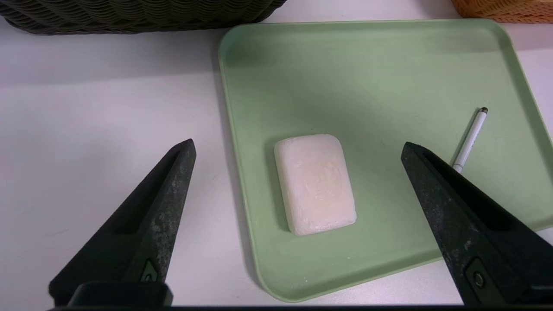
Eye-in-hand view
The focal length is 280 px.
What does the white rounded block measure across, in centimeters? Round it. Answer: 6 centimetres
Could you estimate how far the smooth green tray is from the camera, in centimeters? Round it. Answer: 32 centimetres
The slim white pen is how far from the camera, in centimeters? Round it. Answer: 31 centimetres
